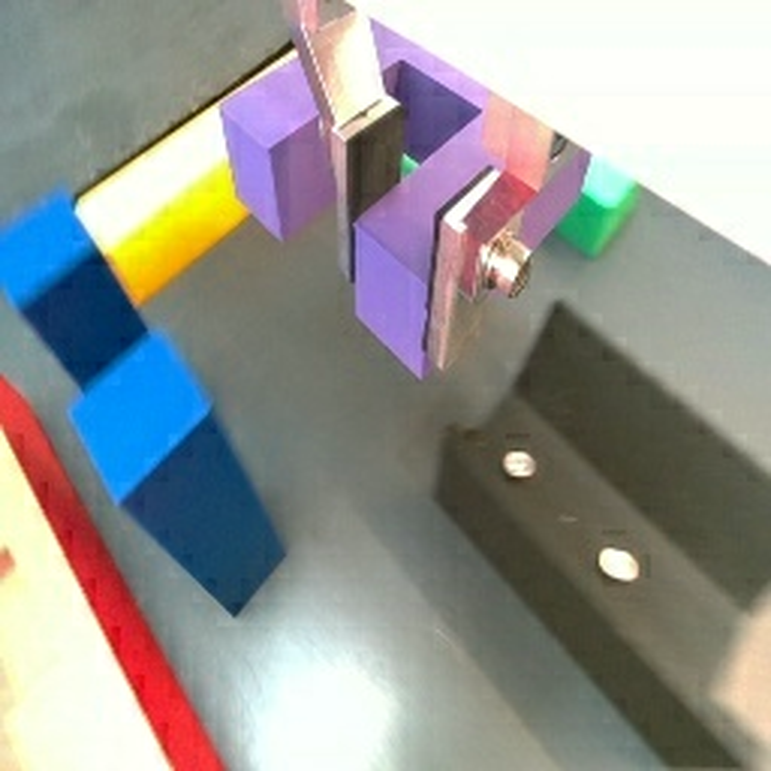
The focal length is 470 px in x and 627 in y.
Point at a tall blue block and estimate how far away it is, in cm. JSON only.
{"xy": [158, 444], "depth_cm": 12.6}
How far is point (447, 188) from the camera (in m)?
0.16
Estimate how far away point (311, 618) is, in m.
0.20
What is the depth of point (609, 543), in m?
0.20
